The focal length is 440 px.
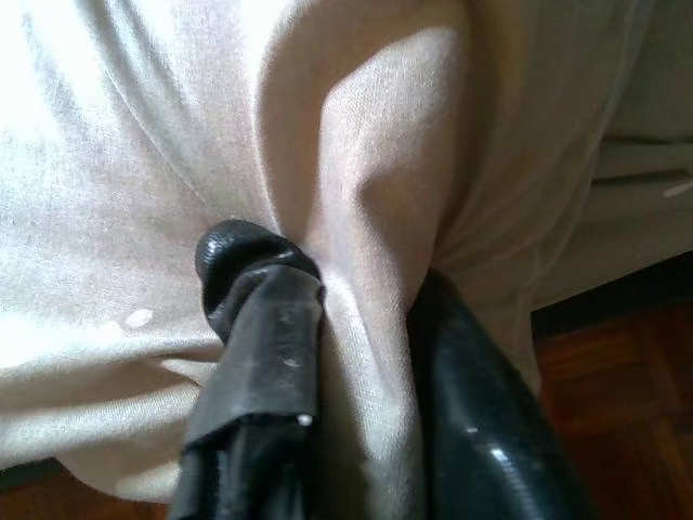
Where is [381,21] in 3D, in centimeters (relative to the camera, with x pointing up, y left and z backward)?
(3.5, -0.5, -6.5)

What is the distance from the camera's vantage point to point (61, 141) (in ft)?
0.332

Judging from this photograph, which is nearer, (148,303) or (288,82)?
(288,82)

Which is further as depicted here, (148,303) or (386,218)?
(148,303)

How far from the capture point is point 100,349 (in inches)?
3.91

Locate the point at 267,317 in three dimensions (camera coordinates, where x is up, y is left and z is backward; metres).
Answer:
(-0.010, 0.012, -0.068)

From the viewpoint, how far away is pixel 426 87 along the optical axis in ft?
0.210

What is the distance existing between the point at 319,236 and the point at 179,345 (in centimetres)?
4.3

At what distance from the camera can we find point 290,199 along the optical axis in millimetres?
89

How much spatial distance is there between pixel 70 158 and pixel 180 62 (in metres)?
0.038

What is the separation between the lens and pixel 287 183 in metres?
0.087

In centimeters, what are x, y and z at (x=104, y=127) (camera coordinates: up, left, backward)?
(2.9, 5.5, -9.7)

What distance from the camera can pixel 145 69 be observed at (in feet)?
0.300

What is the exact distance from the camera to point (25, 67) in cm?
10.1

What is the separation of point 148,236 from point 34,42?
0.169 feet

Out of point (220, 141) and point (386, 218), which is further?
point (220, 141)

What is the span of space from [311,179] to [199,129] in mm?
27

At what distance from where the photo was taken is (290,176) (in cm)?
8.6

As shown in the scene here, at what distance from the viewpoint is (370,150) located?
0.065 m

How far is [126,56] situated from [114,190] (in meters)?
0.029

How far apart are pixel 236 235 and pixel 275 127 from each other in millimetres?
23
